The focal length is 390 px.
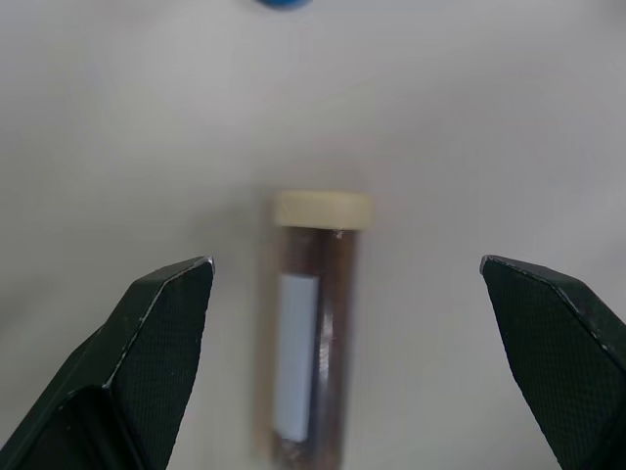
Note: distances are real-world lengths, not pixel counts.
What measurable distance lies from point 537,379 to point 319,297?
0.079 metres

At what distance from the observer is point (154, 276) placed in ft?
0.261

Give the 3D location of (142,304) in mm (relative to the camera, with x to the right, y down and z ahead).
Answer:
(-30, 12, 69)

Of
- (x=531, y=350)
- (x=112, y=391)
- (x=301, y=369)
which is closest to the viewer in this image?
(x=112, y=391)

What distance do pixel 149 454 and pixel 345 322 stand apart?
95 mm

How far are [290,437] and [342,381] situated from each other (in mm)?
30

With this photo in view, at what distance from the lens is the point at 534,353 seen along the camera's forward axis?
78mm

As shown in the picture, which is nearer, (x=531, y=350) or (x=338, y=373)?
(x=531, y=350)

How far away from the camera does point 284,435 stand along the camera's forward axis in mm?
147

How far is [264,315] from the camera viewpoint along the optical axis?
16.0 cm

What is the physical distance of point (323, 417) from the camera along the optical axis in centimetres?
14.6

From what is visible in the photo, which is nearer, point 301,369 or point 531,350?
point 531,350

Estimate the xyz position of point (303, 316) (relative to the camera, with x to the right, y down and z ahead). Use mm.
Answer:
(-3, 30, 144)

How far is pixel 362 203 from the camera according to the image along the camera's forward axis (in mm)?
148

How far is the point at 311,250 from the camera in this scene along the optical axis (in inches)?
5.63

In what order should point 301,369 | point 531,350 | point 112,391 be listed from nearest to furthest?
point 112,391
point 531,350
point 301,369

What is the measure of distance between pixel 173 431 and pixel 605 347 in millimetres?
76

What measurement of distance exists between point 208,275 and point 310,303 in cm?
5.5

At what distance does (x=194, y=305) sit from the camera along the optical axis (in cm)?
8.7

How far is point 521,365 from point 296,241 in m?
0.084

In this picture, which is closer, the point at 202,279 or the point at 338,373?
the point at 202,279

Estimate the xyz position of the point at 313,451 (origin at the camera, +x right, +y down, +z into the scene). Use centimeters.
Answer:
(0.0, 8.1, 14.5)

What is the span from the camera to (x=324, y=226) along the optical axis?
14.1 cm
